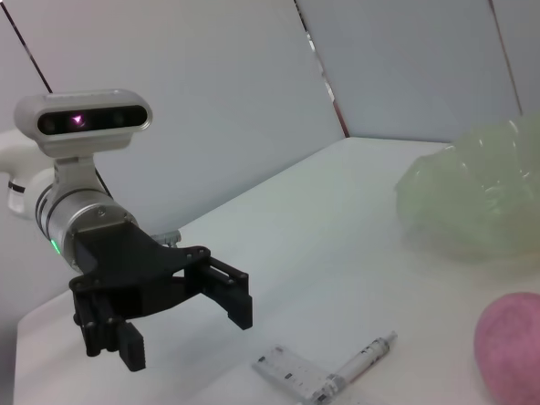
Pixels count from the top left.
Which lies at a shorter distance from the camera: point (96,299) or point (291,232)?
Comparing point (96,299) and point (291,232), the smaller distance from the camera belongs to point (96,299).
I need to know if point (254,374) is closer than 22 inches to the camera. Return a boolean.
True
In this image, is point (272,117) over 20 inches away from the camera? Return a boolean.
True
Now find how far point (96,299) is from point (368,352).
Measured in 3D, the distance from point (368,352) to point (96,299) is 8 inches.
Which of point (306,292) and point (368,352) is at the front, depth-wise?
Looking at point (306,292) and point (368,352), what sits nearer the lens is point (368,352).
